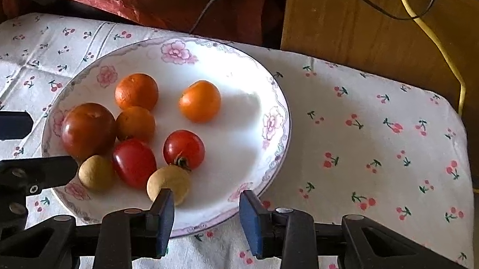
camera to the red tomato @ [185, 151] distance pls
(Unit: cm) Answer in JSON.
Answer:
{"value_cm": 21.3}
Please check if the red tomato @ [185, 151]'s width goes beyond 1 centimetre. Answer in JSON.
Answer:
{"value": true}
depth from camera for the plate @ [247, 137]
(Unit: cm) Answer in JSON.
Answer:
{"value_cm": 23.9}
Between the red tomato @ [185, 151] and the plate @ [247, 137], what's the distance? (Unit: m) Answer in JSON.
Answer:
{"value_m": 0.052}
